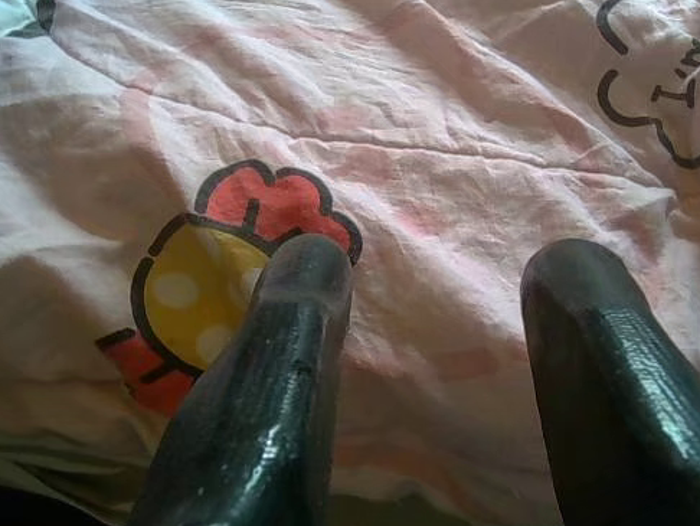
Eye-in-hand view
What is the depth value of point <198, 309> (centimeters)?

20.8 centimeters

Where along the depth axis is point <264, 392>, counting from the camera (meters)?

0.062 meters

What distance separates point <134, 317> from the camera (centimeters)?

20.9 centimeters

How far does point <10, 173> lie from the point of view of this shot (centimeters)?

22.0 centimeters

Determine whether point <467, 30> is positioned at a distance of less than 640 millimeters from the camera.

Yes

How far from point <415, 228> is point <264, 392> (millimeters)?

155 millimeters

